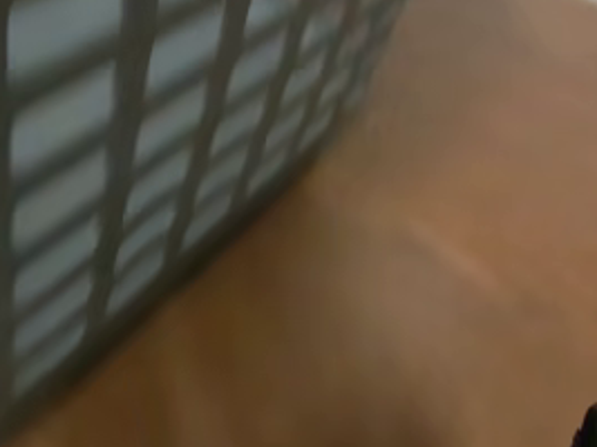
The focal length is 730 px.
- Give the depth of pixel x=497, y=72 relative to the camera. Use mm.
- around 455 mm
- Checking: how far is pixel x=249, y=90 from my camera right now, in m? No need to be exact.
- around 0.21 m
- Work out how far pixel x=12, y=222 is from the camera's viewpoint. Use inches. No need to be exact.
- around 6 in
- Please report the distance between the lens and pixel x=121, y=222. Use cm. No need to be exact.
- around 19 cm
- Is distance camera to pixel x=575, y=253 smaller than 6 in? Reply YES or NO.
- NO
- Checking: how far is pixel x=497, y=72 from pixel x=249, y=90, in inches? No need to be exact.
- around 11 in
